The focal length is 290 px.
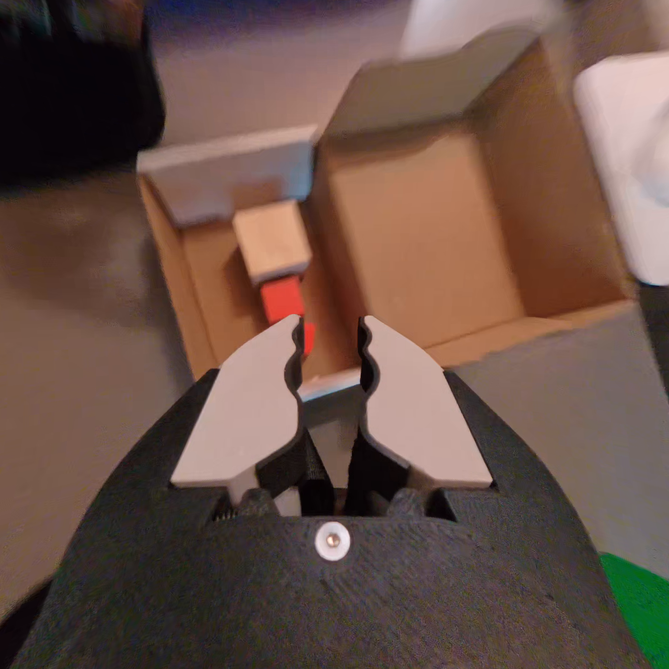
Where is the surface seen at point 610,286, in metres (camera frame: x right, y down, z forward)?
(0.147, -0.025, 0.159)

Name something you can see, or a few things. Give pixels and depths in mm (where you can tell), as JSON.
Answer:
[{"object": "wooden cube", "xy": [272, 240], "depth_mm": 189}, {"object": "open mailer box", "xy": [179, 268]}, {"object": "smaller red cube", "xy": [308, 339]}]

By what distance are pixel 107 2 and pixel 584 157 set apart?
21.8 cm

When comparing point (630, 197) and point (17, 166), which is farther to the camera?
point (630, 197)

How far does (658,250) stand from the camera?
0.291 meters

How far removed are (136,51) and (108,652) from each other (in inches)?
12.16

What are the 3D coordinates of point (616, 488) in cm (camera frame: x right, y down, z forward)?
(25.1, 13.8, 26.2)

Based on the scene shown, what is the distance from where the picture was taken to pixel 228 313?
0.218 meters

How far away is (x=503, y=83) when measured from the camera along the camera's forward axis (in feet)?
0.589

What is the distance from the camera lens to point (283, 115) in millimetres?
238

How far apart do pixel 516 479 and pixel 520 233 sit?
176 millimetres

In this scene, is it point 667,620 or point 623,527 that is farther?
point 623,527

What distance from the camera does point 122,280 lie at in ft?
0.683

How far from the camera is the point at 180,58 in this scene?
8.93 inches

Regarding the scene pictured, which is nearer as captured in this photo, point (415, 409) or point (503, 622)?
point (503, 622)

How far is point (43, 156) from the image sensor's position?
19.1 centimetres

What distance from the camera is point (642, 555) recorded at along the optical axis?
10.18 inches

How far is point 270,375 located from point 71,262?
8.15 inches
